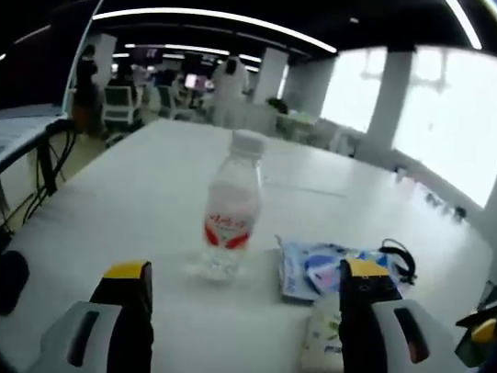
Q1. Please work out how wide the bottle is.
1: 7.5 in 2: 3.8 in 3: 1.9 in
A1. 3

